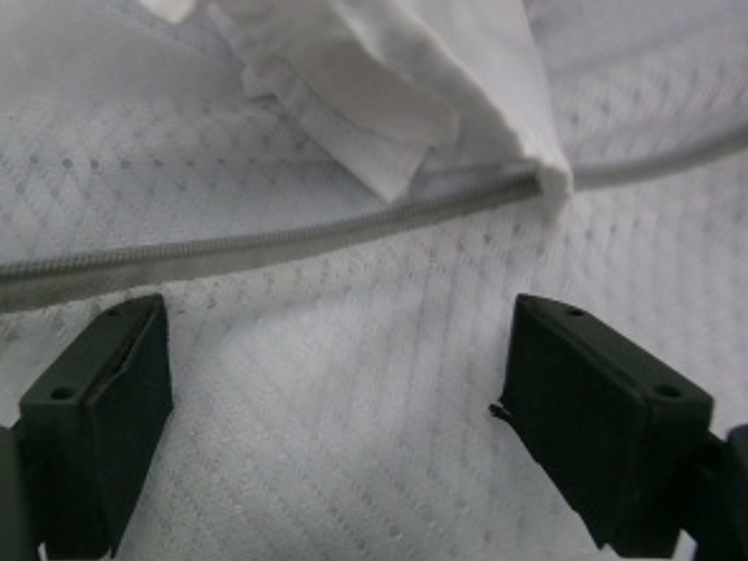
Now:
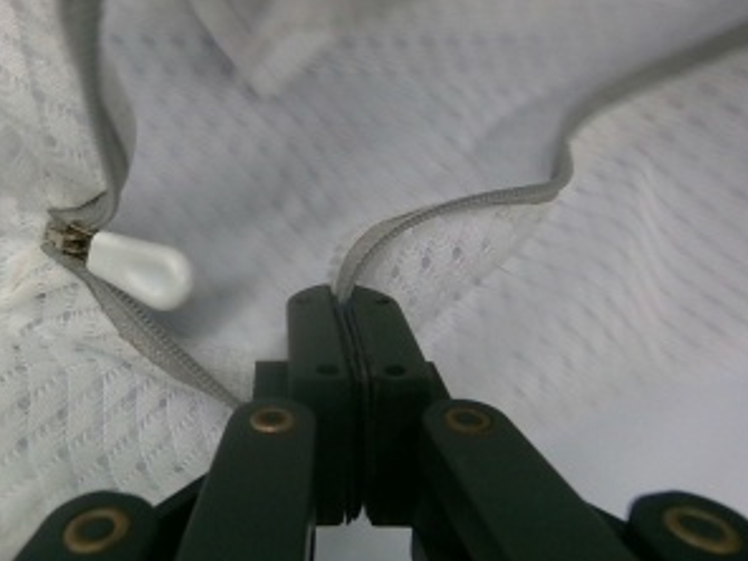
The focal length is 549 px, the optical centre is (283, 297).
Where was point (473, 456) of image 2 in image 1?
on the gripper
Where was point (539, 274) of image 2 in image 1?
hidden
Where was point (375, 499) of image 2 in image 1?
on the gripper
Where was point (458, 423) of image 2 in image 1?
on the gripper
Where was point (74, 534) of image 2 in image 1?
on the gripper
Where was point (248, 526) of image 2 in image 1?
on the gripper
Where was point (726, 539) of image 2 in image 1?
on the gripper
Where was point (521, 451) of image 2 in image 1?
on the gripper
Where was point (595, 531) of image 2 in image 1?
on the gripper
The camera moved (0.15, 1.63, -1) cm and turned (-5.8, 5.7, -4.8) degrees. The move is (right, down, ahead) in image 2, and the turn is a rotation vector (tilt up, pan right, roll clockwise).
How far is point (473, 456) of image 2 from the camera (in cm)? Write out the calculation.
Match in image 1: it moves with the camera, so can't triangulate
Depth by eye ≈ 6.5 cm
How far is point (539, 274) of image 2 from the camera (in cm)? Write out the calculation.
Match in image 1: hidden, so can't triangulate
Depth by eye ≈ 15.9 cm
